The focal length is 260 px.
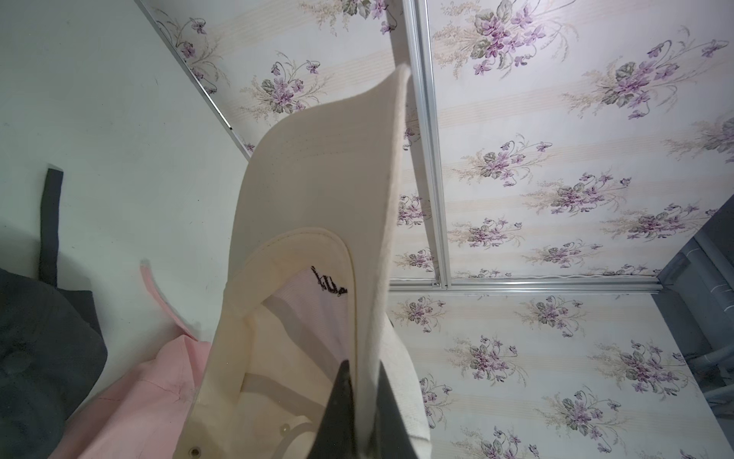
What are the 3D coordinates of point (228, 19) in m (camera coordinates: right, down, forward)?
(-0.210, -0.304, 0.403)

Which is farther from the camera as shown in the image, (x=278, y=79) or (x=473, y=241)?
(x=473, y=241)

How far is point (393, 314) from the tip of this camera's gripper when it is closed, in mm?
841

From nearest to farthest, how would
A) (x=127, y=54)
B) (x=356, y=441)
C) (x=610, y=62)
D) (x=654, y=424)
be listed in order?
(x=356, y=441)
(x=127, y=54)
(x=610, y=62)
(x=654, y=424)

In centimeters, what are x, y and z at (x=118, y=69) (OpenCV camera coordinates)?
(-32.1, -19.4, 33.8)

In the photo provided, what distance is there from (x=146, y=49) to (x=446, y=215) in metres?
0.648

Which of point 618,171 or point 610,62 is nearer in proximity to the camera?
point 610,62

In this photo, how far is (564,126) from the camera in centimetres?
46.3

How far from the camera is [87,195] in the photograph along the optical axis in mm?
299

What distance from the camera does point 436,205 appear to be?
0.584m

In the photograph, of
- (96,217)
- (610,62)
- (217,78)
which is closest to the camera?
(96,217)

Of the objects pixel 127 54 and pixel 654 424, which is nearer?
pixel 127 54

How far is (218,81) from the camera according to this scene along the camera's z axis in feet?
1.560

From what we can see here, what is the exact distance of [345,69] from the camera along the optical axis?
0.444 metres

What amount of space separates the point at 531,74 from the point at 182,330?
0.662 meters

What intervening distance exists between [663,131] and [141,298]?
0.860 m

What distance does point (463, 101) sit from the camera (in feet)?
1.501

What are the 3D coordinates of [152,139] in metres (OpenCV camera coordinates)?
(-0.304, -0.118, 0.371)

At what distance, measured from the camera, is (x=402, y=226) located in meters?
0.731

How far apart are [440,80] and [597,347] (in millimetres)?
780

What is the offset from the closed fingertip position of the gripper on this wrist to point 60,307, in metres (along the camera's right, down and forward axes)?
(-0.267, 0.016, 0.131)

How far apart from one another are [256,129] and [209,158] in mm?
123

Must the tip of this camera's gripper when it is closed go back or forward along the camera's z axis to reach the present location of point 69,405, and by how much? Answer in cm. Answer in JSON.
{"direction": "forward", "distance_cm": 13.1}

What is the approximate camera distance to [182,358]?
1.077 ft

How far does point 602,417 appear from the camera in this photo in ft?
2.019

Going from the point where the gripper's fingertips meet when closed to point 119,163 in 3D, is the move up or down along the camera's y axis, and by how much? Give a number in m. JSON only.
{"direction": "up", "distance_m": 0.126}

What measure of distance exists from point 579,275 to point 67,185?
1.110 metres
